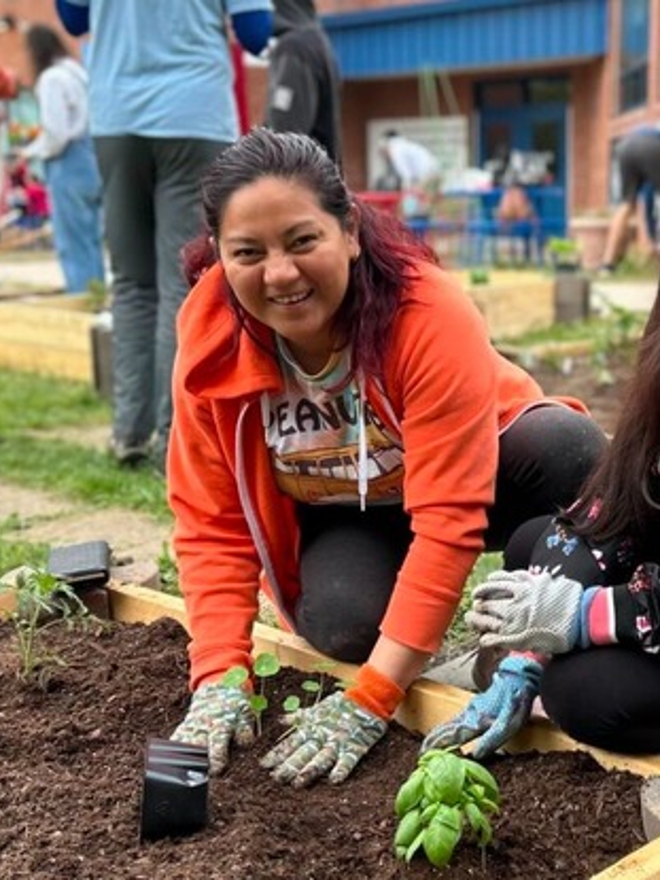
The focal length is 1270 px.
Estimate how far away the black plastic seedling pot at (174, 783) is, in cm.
177.8
